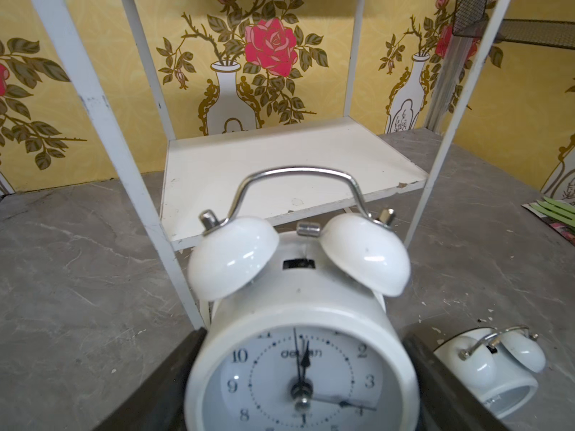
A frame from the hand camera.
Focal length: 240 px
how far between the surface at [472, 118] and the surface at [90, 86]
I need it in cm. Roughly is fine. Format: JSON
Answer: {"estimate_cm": 89}
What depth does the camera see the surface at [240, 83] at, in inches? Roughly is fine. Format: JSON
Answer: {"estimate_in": 23}
